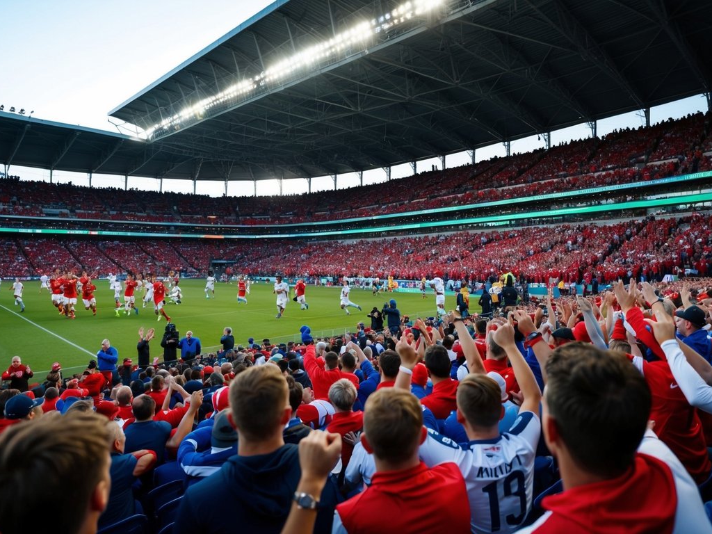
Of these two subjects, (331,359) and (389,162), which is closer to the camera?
(331,359)

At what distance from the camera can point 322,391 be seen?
5.45 meters

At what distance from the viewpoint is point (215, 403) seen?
456 centimetres

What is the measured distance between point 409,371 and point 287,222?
69.1 m

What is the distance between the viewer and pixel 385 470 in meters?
2.05

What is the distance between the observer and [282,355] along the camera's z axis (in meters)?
9.53

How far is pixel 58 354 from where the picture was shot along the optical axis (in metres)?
14.1

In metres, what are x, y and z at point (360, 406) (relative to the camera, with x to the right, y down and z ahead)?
(0.06, 1.80, 5.29)

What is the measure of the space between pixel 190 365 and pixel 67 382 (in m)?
2.58

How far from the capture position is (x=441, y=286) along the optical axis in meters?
20.7

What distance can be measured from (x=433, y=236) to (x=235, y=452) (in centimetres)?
5149

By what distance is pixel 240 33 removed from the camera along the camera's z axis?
30.2 meters

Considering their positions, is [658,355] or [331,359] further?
[331,359]

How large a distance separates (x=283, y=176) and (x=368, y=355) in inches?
2666

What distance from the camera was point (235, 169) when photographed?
70.4 meters

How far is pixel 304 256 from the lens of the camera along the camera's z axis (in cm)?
6182

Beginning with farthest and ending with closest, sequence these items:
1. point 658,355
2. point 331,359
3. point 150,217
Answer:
1. point 150,217
2. point 331,359
3. point 658,355

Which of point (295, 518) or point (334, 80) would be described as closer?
point (295, 518)

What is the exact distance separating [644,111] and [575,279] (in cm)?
2438

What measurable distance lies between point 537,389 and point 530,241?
40.8 m

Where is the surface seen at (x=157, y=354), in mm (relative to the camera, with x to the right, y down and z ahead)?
(-7329, 3220, 15083)

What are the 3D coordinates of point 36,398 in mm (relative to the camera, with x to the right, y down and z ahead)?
(-5660, 2321, 7232)

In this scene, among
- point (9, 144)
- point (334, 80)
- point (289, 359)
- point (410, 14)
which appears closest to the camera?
point (289, 359)
